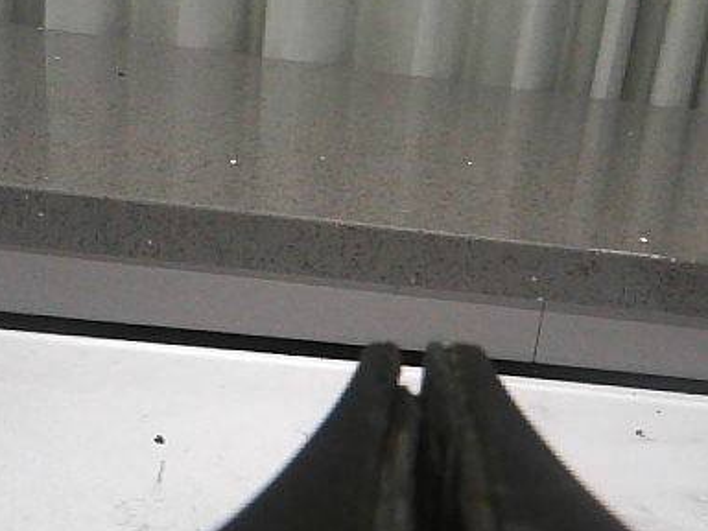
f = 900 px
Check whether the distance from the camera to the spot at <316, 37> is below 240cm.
yes
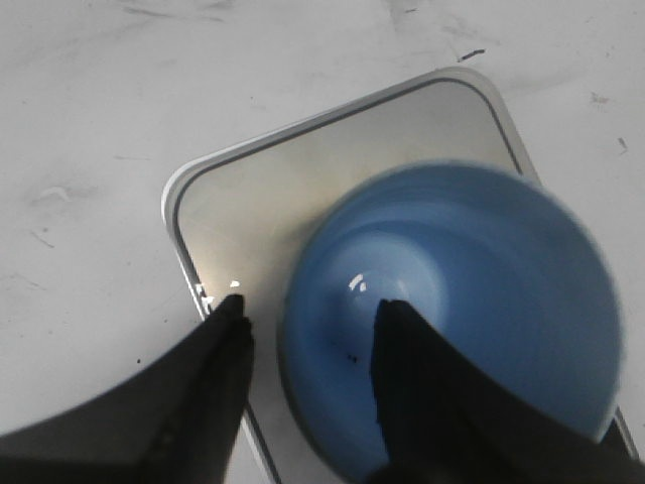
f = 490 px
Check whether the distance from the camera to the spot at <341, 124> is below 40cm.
yes
